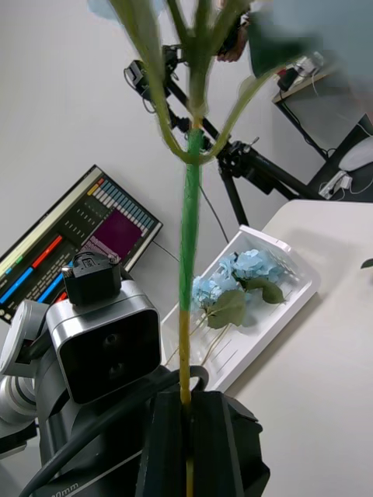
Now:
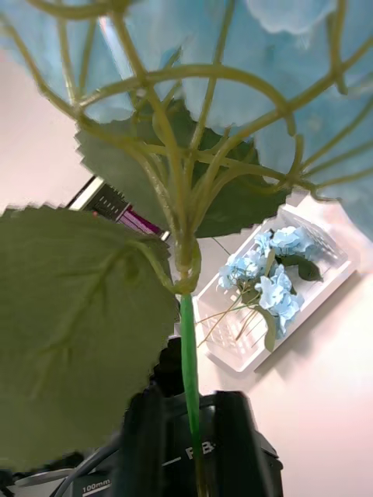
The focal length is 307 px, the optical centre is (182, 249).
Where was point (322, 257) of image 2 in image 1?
[284, 280]
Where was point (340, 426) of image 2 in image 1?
[305, 455]
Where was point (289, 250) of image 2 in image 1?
[253, 273]
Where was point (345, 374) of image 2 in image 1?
[308, 399]
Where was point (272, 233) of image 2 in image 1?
[236, 256]
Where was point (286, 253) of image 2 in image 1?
[250, 276]
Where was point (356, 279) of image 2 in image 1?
[317, 302]
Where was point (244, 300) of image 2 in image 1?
[209, 324]
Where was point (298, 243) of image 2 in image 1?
[261, 266]
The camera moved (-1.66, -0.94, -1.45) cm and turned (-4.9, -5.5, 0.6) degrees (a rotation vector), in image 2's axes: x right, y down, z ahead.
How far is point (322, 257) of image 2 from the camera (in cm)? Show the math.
In image 1: (284, 280)
Lens distortion: small
With the camera's turn undone = (284, 280) rotated by (4.9, 5.5, -0.6) degrees = (318, 253)
Disparity in x = 318 - 322 = -4 px, too small to triangulate
Depth by eye ≈ 69.8 cm
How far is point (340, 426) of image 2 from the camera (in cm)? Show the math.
In image 1: (305, 455)
Lens distortion: small
With the camera's turn undone = (305, 455) rotated by (4.9, 5.5, -0.6) degrees = (335, 425)
Disparity in x = 335 - 340 = -5 px, too small to triangulate
Depth by eye ≈ 44.7 cm
